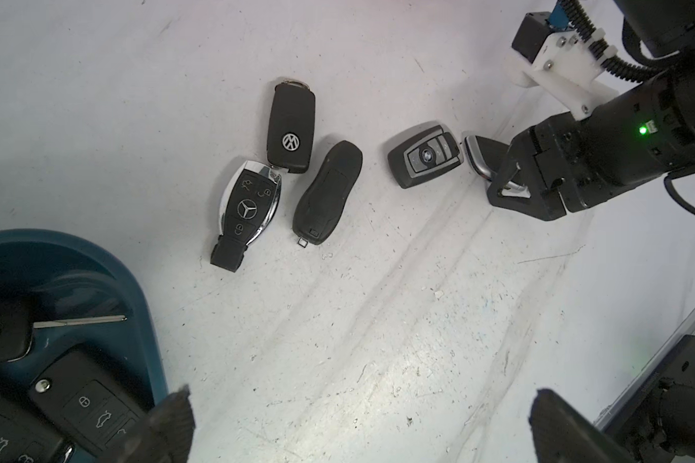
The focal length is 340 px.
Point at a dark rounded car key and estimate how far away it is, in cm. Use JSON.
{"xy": [424, 156], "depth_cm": 28.6}
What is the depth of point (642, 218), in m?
0.410
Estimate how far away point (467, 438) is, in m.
0.283
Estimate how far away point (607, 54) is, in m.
0.222
